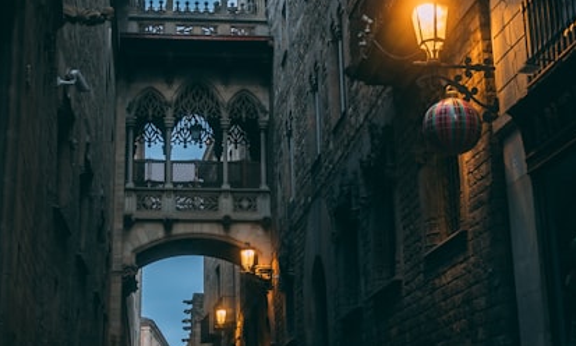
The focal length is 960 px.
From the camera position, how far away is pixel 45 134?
9913 mm

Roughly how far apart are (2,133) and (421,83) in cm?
565

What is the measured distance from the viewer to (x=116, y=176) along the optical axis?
24.0m

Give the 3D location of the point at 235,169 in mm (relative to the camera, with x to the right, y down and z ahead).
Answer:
(-1465, -98, 26411)

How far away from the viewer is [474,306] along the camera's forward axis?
1003cm

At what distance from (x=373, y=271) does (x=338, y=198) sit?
2365 mm

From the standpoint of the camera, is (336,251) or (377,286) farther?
(336,251)

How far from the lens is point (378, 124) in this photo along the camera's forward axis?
13.7m

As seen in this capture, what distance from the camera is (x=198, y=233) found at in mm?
24494

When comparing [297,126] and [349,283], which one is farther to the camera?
[297,126]

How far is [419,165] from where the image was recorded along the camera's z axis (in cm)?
1193

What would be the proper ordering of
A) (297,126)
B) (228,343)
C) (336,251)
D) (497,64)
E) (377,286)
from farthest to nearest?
1. (228,343)
2. (297,126)
3. (336,251)
4. (377,286)
5. (497,64)

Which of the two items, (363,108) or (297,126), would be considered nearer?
(363,108)

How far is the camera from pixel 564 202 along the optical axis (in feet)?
27.7

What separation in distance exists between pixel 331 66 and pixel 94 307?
6.13m

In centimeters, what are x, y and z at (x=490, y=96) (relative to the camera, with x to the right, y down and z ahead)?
(199, -75, 954)

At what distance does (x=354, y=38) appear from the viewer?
44.6ft

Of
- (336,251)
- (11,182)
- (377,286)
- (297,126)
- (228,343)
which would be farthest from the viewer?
(228,343)

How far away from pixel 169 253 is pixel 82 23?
14960 mm

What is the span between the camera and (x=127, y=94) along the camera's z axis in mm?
24909

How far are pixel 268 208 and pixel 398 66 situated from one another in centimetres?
1312

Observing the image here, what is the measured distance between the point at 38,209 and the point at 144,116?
15.8 m

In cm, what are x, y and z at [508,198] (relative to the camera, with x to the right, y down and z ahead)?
(214, 25, 942)
